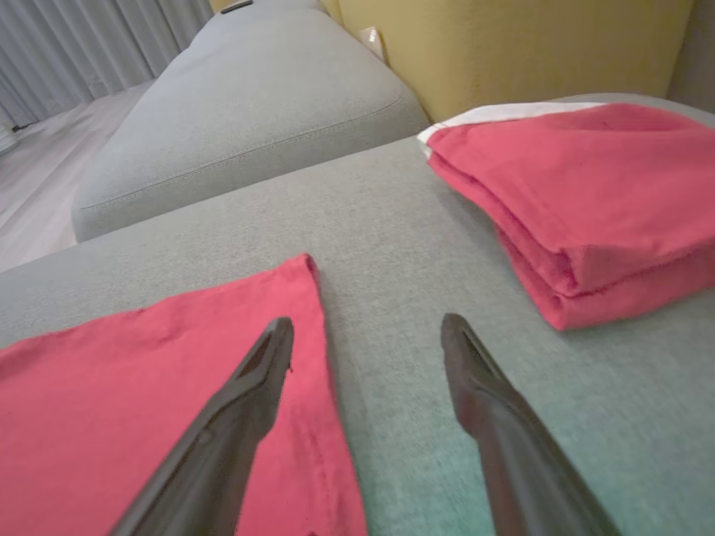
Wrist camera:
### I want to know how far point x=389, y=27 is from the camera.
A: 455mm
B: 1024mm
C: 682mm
C: 682mm

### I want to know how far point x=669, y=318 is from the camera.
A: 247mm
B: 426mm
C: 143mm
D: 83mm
C: 143mm

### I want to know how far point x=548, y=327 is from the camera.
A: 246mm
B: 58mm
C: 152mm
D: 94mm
C: 152mm

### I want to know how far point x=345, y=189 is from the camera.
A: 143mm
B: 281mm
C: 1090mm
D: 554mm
B: 281mm

